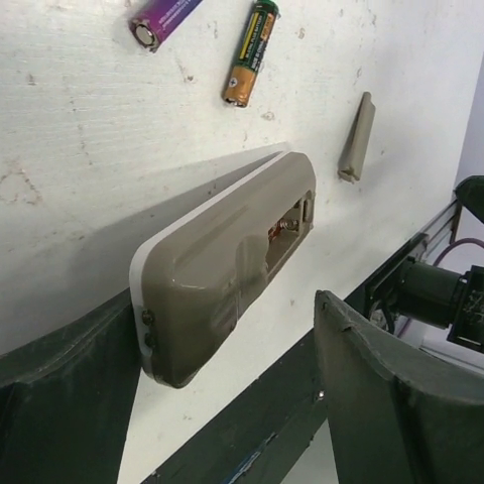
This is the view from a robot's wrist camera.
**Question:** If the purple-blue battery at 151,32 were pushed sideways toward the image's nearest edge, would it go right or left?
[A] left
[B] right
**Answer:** [A]

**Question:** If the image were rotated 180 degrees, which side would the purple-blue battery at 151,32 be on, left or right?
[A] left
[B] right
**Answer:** [B]

